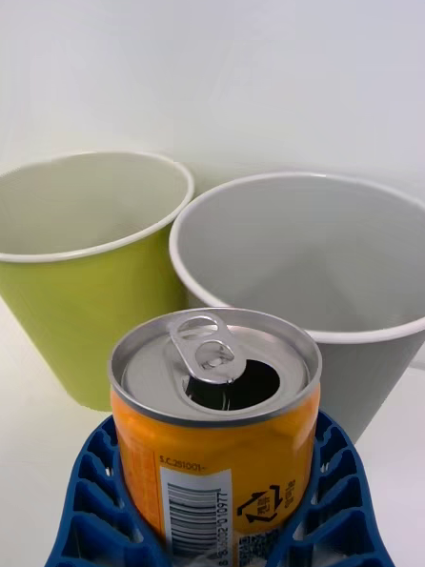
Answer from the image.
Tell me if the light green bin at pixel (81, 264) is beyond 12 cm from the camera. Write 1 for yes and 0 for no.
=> 1
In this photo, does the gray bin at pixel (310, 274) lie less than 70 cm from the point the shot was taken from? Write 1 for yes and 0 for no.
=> 1
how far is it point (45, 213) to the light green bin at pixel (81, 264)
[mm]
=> 174 mm
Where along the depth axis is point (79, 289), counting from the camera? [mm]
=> 280 mm
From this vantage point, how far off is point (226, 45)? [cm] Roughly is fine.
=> 31 cm
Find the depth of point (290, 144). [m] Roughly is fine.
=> 0.34 m
